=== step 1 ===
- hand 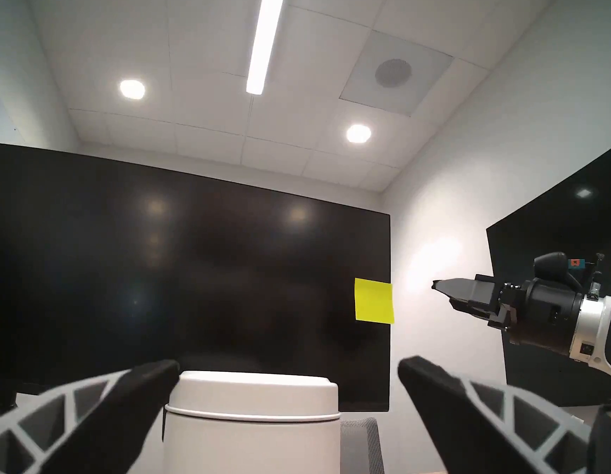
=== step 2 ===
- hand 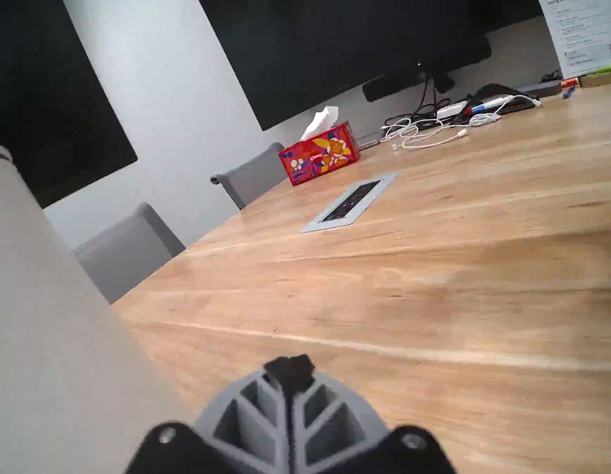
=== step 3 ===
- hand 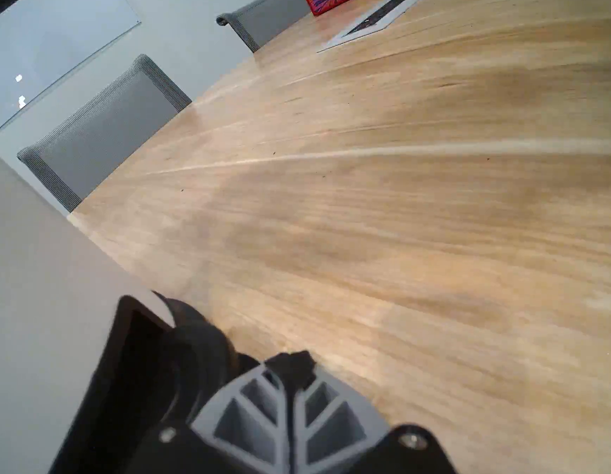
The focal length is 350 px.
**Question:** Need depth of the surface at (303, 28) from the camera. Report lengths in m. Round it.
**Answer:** 0.8

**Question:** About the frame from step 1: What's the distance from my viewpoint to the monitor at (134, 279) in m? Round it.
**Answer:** 0.5

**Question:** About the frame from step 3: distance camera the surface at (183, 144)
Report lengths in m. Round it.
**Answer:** 0.5

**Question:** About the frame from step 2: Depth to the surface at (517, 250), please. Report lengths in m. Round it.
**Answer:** 0.3

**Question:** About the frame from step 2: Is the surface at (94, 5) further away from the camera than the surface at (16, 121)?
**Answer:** Yes

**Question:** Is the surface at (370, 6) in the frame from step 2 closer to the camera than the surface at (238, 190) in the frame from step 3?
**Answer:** No

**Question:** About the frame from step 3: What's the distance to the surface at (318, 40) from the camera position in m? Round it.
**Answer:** 0.6

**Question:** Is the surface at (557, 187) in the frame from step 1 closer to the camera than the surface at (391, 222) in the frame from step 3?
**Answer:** No

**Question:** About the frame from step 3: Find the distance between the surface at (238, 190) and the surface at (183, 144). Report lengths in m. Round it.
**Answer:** 0.3

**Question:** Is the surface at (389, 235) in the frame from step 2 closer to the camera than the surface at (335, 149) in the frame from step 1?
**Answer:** Yes

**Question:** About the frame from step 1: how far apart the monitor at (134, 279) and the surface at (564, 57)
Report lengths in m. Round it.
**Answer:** 2.2

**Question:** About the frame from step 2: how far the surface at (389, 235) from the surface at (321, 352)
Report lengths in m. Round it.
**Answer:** 0.2

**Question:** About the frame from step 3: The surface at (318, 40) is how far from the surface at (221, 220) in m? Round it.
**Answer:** 0.5

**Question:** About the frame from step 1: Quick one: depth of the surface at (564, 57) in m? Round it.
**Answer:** 1.6

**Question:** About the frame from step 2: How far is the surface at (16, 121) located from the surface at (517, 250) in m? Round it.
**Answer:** 0.5

